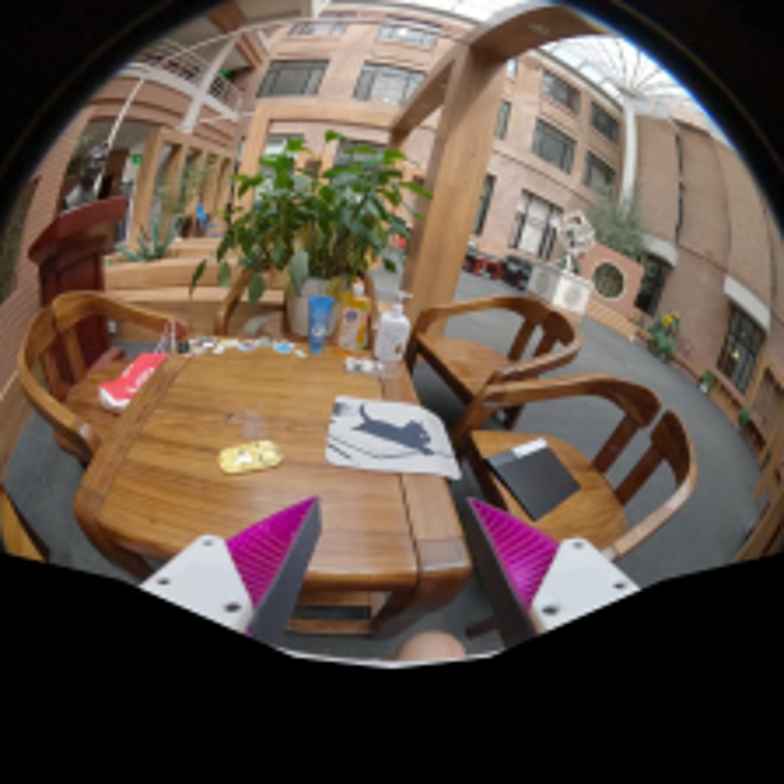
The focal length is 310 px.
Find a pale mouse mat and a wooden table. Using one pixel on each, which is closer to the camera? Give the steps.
Pale mouse mat: pixel (386, 439), depth ≈ 59.1 cm
Wooden table: pixel (211, 491), depth ≈ 39.5 cm
Compare the depths: 39.5 < 59.1
Closer to the camera: wooden table
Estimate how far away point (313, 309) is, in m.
0.77
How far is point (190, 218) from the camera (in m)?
4.51
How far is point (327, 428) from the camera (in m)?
0.58
